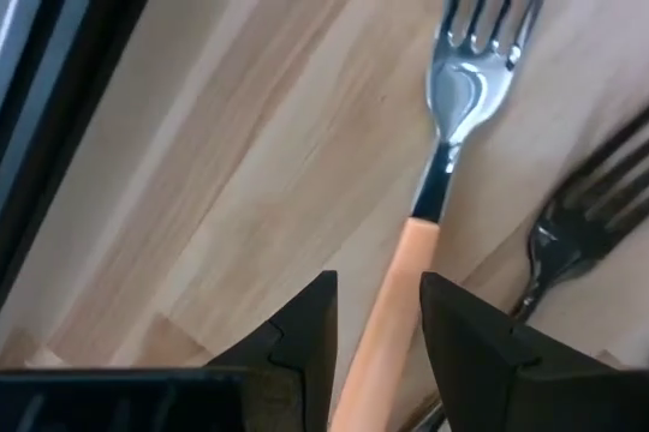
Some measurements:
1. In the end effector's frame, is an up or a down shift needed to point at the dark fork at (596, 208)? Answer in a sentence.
To aim directly at the dark fork at (596, 208), the end effector must shift, in its own frame, up.
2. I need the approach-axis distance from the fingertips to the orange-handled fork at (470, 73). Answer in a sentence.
Measured along the approach axis, the fingertips are short of the orange-handled fork at (470, 73) by 1.8 cm.
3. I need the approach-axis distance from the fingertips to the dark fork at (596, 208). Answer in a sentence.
Measured along the approach axis, the fingertips are short of the dark fork at (596, 208) by 0.9 cm.
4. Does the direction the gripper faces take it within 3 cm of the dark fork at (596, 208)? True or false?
False
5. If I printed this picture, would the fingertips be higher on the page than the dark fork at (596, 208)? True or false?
False.
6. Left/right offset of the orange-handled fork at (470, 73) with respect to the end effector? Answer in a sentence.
The horizontal offset in the image from the tool tip to the orange-handled fork at (470, 73) is 2.5 cm to the right.
